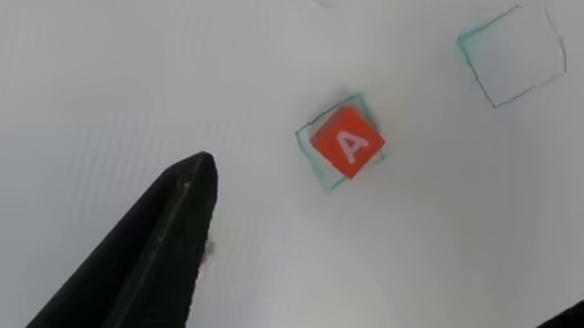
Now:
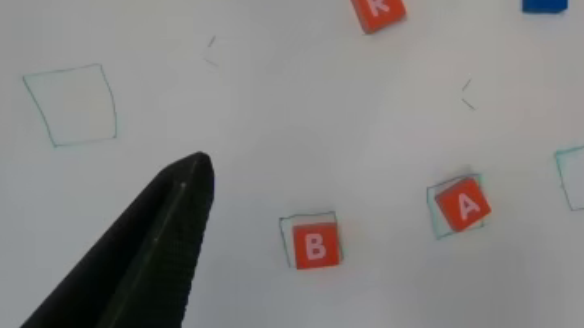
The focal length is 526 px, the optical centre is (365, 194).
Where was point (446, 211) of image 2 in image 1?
[330, 156]
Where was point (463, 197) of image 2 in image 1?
[343, 135]
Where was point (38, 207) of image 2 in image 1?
out of view
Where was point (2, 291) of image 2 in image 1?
out of view
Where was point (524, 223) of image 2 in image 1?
[436, 140]
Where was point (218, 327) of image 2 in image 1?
out of view
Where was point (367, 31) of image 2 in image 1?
out of view
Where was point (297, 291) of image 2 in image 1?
hidden
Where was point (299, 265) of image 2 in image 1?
hidden
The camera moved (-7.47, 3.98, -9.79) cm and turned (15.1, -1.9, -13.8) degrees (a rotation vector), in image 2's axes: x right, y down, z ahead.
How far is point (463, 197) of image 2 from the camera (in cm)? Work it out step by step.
Same point in image 1: (343, 135)
Lens distortion: small
Corrected for the turn = (343, 135) rotated by (-15.1, 1.9, 13.8) degrees = (358, 272)
Disparity in x = 358 - 463 = -105 px
Pixels from centre = 358 - 365 = -7 px
Depth = (focal length * move right - pixels from centre * move ahead) / disparity = (526 * (-7.47) - (-7) * (-9.79)) / (-105) = (-3929.22 - 68.53) / (-105) = -3997.75 / (-105) = 38.1 cm
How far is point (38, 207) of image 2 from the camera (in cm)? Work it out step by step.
Same point in image 1: out of view, so can't triangulate
Depth by eye ≈ 34.7 cm
